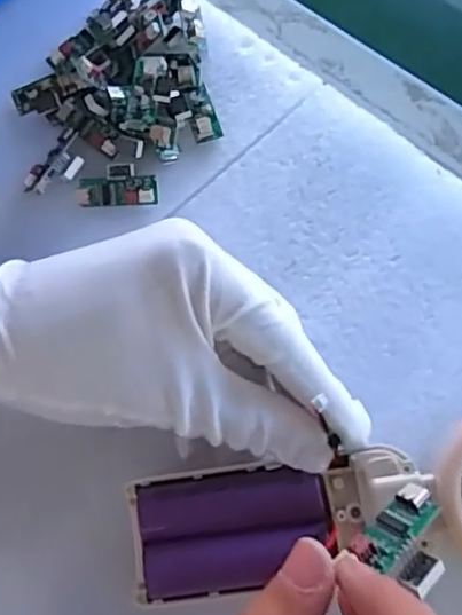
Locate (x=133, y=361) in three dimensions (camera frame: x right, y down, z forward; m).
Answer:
(-0.033, 0.017, 0.232)

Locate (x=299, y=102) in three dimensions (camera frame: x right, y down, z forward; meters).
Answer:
(0.035, -0.106, 0.343)

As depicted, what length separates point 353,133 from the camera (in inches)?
13.17

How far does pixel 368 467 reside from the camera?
0.833 ft

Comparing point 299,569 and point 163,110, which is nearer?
point 299,569

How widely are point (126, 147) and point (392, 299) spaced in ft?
0.482

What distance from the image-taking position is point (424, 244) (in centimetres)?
31.5

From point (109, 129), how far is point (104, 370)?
0.152m

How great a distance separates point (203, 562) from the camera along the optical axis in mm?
254

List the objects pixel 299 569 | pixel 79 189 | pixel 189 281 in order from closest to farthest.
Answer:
pixel 299 569 < pixel 189 281 < pixel 79 189

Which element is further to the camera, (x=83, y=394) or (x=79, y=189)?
(x=79, y=189)

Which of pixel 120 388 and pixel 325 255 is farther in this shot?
pixel 325 255

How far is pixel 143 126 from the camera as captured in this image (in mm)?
325

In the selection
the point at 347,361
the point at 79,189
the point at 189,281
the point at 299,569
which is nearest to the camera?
the point at 299,569

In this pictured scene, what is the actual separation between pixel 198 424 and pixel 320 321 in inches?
3.40

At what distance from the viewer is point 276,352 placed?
0.239 m

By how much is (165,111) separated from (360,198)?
0.343 feet

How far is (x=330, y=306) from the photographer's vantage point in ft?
1.006

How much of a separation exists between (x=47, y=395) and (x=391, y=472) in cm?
12.1

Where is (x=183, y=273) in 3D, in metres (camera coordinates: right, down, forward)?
(-0.016, -0.013, 0.230)

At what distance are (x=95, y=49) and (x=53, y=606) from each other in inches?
10.09

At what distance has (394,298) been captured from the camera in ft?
1.001

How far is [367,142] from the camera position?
333 millimetres
